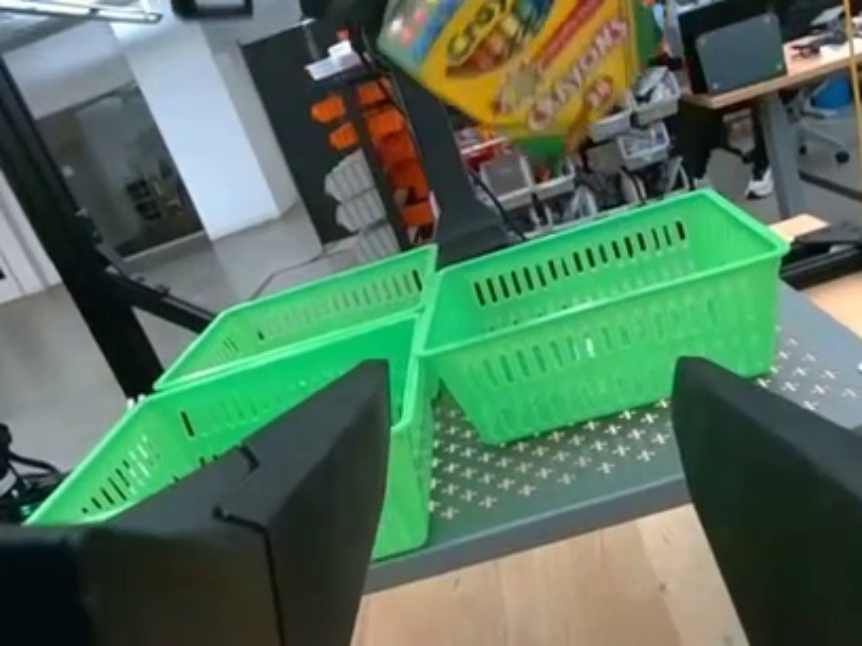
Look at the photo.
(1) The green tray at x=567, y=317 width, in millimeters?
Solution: About 145 mm.
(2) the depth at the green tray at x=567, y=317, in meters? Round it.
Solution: 0.27 m or so.
